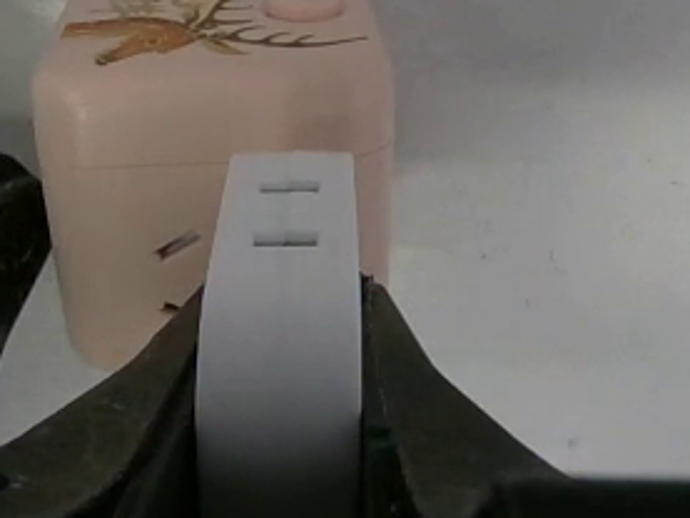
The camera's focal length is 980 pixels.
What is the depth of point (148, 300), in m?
0.162
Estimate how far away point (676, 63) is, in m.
0.212
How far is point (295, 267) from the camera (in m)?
0.106
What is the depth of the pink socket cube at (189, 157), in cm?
15.5
